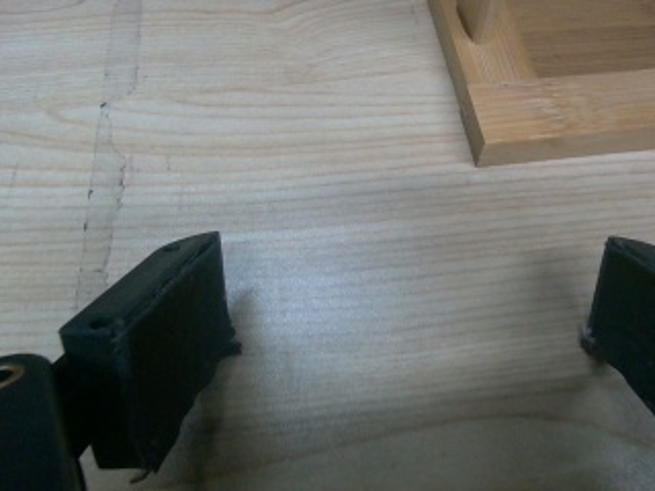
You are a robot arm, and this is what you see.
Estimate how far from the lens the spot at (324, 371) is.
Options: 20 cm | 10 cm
10 cm

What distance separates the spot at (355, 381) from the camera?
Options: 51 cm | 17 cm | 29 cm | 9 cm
9 cm

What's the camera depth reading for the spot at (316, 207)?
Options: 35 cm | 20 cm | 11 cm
11 cm

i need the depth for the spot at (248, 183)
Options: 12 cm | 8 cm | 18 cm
12 cm

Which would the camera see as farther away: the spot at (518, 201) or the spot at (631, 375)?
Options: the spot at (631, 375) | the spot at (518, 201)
the spot at (518, 201)

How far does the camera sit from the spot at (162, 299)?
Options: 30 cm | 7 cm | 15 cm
7 cm

